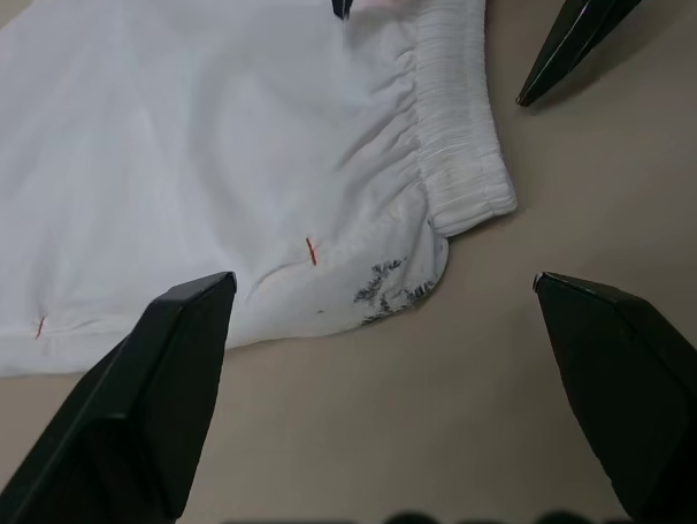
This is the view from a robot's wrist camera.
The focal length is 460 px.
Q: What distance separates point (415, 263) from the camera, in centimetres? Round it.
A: 15
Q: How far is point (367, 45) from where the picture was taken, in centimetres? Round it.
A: 19
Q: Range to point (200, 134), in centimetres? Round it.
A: 21
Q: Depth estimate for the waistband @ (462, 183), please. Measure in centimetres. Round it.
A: 15
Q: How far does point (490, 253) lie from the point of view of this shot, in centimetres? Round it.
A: 14
